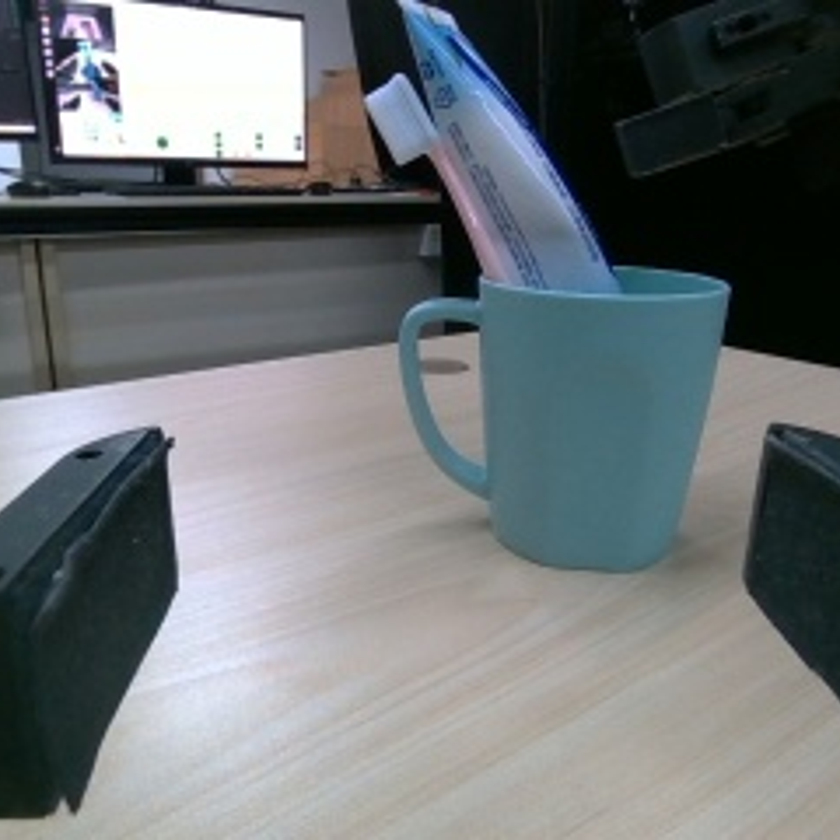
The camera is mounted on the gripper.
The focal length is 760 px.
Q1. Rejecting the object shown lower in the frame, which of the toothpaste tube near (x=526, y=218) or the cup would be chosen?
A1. the toothpaste tube

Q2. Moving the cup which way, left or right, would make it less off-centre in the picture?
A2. left

